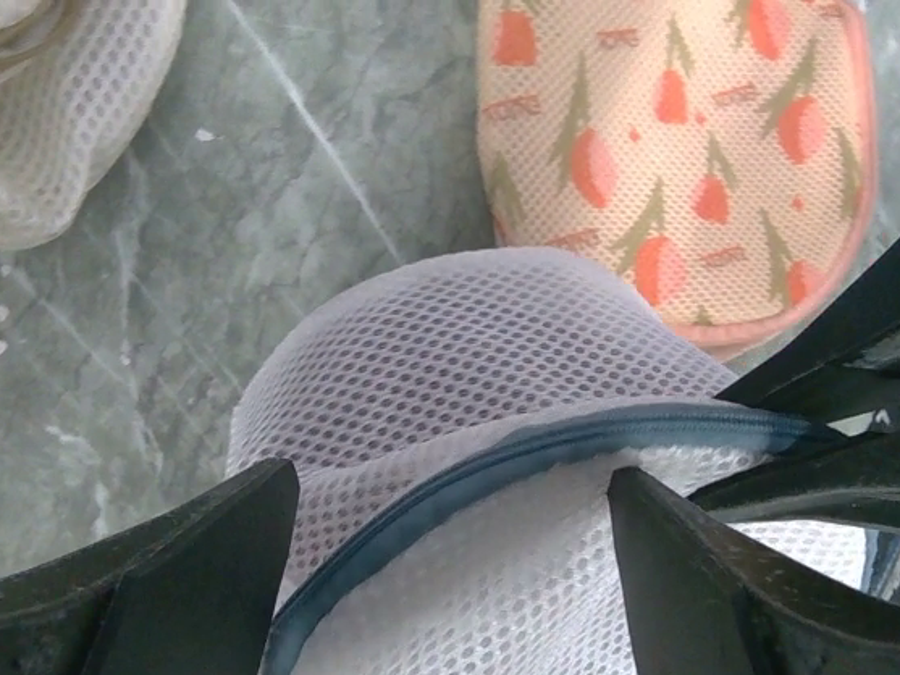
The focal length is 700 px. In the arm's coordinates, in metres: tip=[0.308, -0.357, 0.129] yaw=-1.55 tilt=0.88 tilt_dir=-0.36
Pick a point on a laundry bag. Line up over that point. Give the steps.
Laundry bag: pixel (443, 372)
Where the gripper would land: (451, 473)
Offset right in the picture ≈ 0.007 m
Offset up in the picture ≈ 0.020 m
Picture right, in the arm's axes = (cos(yaw), sin(yaw)) = (cos(-1.55), sin(-1.55)) = (0.021, -1.000)
Picture up, in the arm's axes = (-sin(yaw), cos(yaw)) = (1.000, 0.021)
Move = offset right × picture right + offset up × picture up = 0.007 × (0.021, -1.000) + 0.020 × (1.000, 0.021) = (0.020, -0.007) m
New position = tip + move = (0.308, -0.357) + (0.020, -0.007) = (0.328, -0.364) m
Length of the move = √(0.020² + (-0.007)²) = 0.021 m
Already lined up (within 0.02 m)? 0.021 ≥ 0.02, so no
